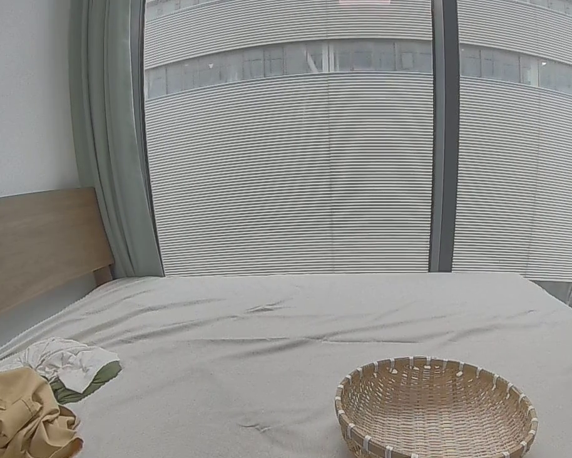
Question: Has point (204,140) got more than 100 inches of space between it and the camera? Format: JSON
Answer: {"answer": false}

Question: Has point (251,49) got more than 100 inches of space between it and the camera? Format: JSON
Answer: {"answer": false}

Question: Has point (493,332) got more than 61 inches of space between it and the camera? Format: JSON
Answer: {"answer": false}

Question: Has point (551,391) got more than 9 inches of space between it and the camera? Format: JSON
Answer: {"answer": true}

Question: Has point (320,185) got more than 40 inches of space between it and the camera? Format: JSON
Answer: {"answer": true}

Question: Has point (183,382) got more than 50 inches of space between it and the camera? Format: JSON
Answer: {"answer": false}

